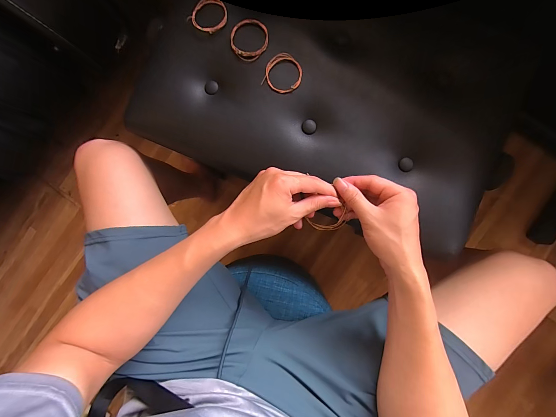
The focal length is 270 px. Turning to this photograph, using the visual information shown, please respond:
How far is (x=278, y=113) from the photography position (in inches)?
15.58

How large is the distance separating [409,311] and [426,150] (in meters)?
0.234

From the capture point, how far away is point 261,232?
12.41 inches

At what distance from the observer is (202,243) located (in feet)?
1.030

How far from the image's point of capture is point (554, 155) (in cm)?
87.2

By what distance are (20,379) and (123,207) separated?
22.3 cm

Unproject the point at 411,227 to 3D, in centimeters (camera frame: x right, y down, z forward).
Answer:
(15.2, 2.2, 30.4)

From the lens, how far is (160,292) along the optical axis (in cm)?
30.8

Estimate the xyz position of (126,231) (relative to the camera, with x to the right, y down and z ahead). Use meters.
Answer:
(-0.225, 0.034, 0.398)

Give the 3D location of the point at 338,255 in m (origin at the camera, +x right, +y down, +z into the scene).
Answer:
(0.206, 0.160, 0.911)

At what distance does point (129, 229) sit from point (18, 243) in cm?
100.2

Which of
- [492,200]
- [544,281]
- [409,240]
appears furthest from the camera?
[492,200]

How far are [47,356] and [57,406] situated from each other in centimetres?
7.5

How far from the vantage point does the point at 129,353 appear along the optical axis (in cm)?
33.2

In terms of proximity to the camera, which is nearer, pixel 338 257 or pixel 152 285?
pixel 152 285

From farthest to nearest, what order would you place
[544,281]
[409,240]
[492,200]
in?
[492,200], [544,281], [409,240]

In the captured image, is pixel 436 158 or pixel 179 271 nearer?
pixel 179 271

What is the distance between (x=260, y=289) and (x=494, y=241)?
867 mm

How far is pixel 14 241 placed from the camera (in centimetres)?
102.8

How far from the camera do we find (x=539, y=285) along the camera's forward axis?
1.177ft

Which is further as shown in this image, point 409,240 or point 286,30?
point 286,30

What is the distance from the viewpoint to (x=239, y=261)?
0.793 m

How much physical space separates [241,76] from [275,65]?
0.173ft
